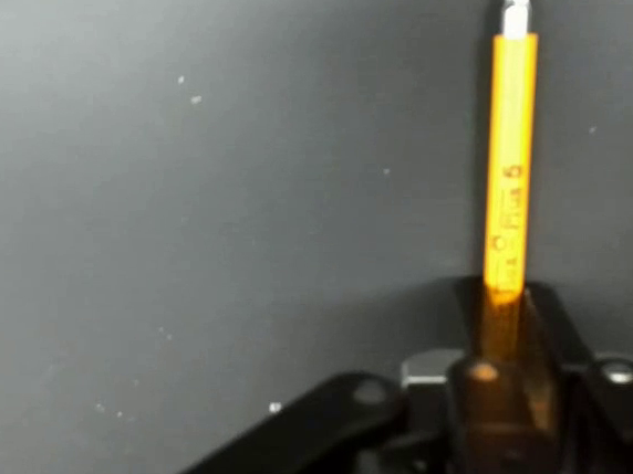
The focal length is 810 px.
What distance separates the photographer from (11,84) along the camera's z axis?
6.74 inches

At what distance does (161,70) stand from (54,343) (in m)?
0.07

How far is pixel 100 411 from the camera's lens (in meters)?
0.19

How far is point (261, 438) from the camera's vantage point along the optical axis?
0.11 metres

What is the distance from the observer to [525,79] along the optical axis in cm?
15.4

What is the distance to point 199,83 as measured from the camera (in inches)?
6.57

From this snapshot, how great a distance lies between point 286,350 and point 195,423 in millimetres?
28

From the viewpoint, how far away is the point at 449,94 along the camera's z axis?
0.16m

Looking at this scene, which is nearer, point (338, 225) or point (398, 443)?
point (398, 443)

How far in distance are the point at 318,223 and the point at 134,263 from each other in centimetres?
4.1

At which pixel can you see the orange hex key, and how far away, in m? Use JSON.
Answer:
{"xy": [509, 156], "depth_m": 0.157}

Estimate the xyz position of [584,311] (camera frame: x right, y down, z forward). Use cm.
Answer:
(5.7, 1.6, 17.0)

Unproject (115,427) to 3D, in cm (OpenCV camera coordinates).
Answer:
(-4.6, 4.4, 18.9)

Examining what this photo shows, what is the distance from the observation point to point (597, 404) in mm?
118

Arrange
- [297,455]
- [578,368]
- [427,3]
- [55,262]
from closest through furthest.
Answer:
[297,455], [578,368], [427,3], [55,262]

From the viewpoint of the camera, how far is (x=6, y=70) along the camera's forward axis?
171mm

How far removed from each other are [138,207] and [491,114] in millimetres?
76

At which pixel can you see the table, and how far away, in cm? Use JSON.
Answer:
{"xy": [93, 232], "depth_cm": 17.8}

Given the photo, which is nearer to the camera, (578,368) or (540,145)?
(578,368)
